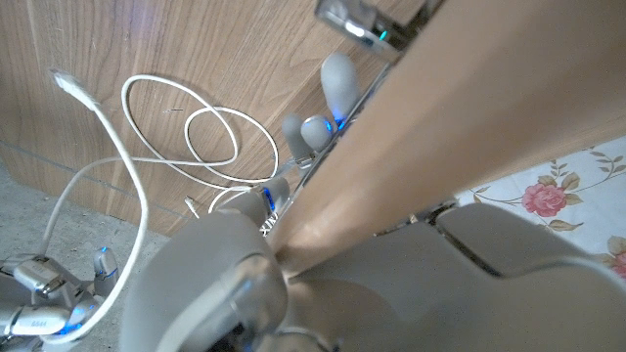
the point at 262,142 range from camera (cm): 37
the point at 242,37 camera distance (cm): 25
the point at 67,237 depth estimate (cm): 64
farther from camera (the point at 85,151 vs the point at 217,96): point at 85,151
the point at 221,169 z distance from camera (cm): 45
